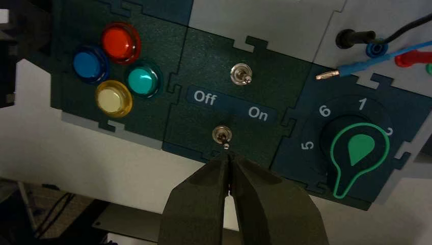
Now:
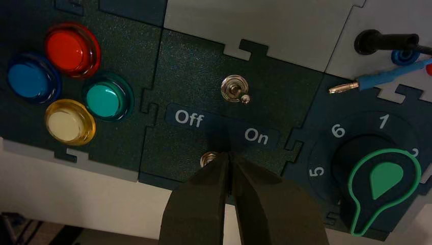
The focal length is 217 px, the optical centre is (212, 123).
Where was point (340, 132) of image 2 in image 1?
[326, 112]
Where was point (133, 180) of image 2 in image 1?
[157, 148]
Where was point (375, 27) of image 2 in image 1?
[351, 27]
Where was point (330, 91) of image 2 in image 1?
[317, 77]
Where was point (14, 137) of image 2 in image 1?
[70, 109]
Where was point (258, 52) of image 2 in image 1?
[259, 46]
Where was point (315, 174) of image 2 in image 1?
[306, 147]
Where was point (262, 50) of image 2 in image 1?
[263, 45]
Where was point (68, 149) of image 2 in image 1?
[109, 121]
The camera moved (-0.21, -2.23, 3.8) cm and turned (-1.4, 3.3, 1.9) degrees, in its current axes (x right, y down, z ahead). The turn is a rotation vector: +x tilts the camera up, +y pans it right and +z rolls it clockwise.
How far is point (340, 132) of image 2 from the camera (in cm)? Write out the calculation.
In image 1: (326, 112)
Lens distortion: small
Corrected for the turn = (326, 112) rotated by (1.4, -3.3, -1.9) degrees = (310, 104)
Shift in x = 310 - 340 = -30 px
Pixels from centre = 310 - 212 = 98 px
Depth = (focal length · move right - pixels from centre · move ahead) / shift = (217 · (-0.21) - 98 · 3.8) / (-30) = (-45.57 - 372.4) / (-30) = -417.97 / (-30) = 13.9 cm
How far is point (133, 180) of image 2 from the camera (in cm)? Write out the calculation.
In image 1: (157, 148)
Lens distortion: small
Corrected for the turn = (157, 148) rotated by (1.4, -3.3, -1.9) degrees = (144, 145)
Shift in y = 145 - 180 = -35 px
Pixels from centre = 145 - 123 = 22 px
Depth = (focal length · move down - pixels from centre · move ahead) / shift = (217 · (-2.23) - 22 · 3.8) / (-35) = (-483.91 - 83.6) / (-35) = -567.51 / (-35) = 16.2 cm
